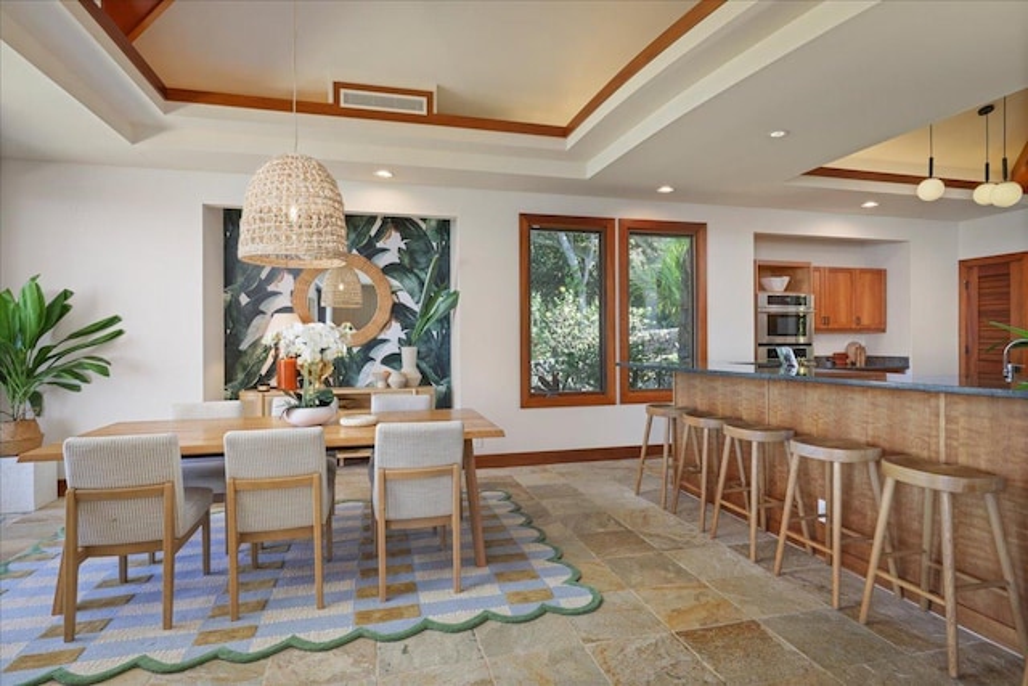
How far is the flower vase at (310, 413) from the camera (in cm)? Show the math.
Edge pixels: (282, 417), (338, 408)
Physical span ≈ 32.2 cm
Span in pixels = √((338 - 282)² + (417 - 408)²) = 57 px
Focal length ≈ 520 px
Depth = focal length × physical span / span in pixels = 520 × 32.2 / 57 = 293.8 cm
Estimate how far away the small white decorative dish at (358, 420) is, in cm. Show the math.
Edge pixels: (338, 421), (377, 420)
Physical span ≈ 22.5 cm
Span in pixels = √((377 - 338)² + (421 - 420)²) = 39 px
Depth = focal length × physical span / span in pixels = 520 × 22.5 / 39 = 300.0 cm
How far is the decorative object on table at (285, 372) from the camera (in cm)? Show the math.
Edge pixels: (287, 356), (287, 392)
Physical span ≈ 20.8 cm
Span in pixels = 392 - 356 = 36 px
Depth = focal length × physical span / span in pixels = 520 × 20.8 / 36 = 300.4 cm
